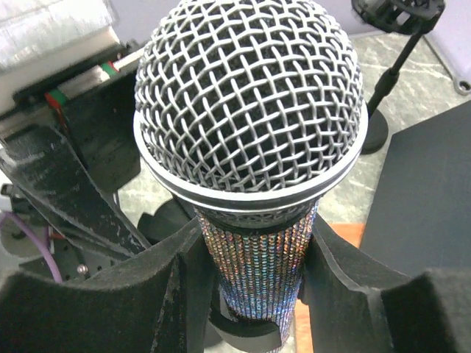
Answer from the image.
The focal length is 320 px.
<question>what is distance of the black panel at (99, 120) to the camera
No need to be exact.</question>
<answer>Looks like 0.14 meters.</answer>
